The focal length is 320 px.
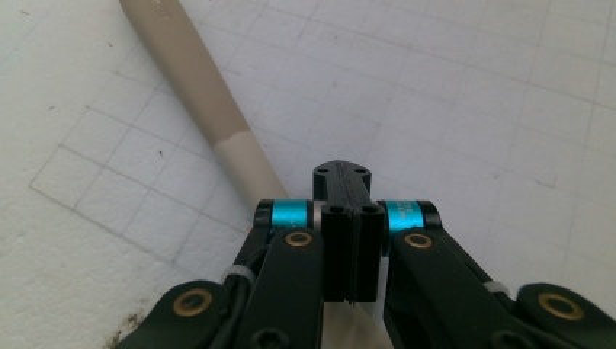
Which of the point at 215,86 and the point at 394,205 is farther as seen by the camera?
the point at 215,86

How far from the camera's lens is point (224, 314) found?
0.052m

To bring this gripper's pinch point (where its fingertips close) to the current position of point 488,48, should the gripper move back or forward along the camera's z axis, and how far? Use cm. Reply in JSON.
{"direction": "forward", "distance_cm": 1.9}

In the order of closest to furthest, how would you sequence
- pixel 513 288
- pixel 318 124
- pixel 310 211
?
pixel 310 211 → pixel 513 288 → pixel 318 124

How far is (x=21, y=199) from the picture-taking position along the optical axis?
124mm

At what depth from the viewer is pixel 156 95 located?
13.6 centimetres

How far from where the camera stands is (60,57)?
148mm

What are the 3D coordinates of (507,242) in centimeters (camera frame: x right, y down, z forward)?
(6.7, 2.3, 10.5)

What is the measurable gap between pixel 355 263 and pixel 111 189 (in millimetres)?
101

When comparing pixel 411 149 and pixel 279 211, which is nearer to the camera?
pixel 279 211

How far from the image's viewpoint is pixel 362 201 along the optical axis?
0.078 metres

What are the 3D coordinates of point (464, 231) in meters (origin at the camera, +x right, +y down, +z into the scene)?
(0.053, 0.020, 0.108)

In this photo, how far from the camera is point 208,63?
0.443 ft

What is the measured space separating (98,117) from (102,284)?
0.070 m

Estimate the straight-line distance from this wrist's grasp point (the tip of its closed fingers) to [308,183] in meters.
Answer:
0.010

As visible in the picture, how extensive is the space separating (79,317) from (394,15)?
17.2 cm

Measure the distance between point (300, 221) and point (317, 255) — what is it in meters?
0.016

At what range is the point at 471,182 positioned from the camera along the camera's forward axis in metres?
0.113

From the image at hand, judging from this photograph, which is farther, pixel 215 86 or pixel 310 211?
pixel 215 86

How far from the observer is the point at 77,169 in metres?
0.127

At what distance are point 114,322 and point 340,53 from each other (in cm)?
13.4

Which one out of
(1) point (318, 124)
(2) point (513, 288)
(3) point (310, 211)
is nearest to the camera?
(3) point (310, 211)

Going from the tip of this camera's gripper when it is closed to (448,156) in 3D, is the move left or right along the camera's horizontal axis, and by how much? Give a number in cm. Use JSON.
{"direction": "right", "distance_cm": 4.3}

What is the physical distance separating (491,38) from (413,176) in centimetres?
7.3

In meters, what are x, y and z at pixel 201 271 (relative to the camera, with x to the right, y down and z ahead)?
(-0.037, 0.034, 0.109)

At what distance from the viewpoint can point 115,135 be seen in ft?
0.429

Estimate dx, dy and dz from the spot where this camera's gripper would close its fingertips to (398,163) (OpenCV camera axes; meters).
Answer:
(0.024, -0.011, 0.004)
